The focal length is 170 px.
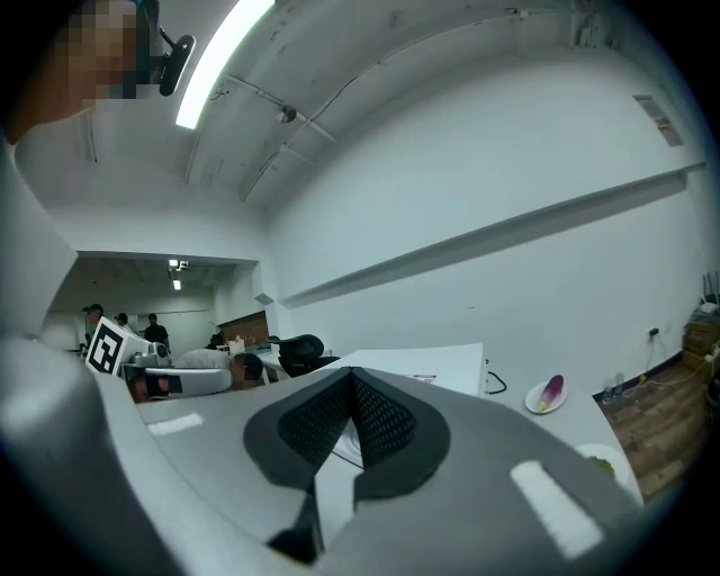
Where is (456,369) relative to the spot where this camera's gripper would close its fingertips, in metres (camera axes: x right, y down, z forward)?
(0.196, 0.110, 0.174)

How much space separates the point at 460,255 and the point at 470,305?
36.5cm

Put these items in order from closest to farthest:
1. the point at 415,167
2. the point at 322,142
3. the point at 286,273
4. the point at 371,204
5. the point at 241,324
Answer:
the point at 415,167 < the point at 371,204 < the point at 322,142 < the point at 286,273 < the point at 241,324

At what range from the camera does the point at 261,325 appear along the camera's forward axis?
2910 mm

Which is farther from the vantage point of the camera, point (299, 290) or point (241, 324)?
point (241, 324)

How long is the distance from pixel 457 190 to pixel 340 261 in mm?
1151

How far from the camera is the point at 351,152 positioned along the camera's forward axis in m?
1.527

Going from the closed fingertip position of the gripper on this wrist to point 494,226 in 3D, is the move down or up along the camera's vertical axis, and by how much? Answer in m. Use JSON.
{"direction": "up", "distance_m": 0.430}

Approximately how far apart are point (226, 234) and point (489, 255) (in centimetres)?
302.8

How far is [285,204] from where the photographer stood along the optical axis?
2.253 metres

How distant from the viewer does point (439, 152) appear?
1027 mm

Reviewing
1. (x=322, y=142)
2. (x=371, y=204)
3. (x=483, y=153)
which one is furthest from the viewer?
(x=322, y=142)

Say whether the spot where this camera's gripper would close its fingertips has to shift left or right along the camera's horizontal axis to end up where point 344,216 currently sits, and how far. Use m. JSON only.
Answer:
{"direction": "left", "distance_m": 0.120}

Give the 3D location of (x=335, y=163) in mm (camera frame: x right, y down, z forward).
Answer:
(-246, -1358, 1655)

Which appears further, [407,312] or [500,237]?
[407,312]

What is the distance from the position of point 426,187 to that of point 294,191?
182.3 centimetres

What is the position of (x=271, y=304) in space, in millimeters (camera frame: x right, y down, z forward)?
(-1298, 291, 2392)

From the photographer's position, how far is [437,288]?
123.3 centimetres

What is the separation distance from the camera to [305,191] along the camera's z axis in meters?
1.971

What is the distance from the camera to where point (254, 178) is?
202.7 cm

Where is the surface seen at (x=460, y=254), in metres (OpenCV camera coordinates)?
(0.750, -0.221, 1.120)

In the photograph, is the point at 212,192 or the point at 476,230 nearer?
the point at 476,230

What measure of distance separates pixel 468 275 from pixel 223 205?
3.169m

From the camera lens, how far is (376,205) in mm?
1375

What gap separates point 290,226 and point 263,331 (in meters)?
1.992

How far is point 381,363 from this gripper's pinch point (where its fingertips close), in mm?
363

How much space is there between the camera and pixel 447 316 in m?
1.184
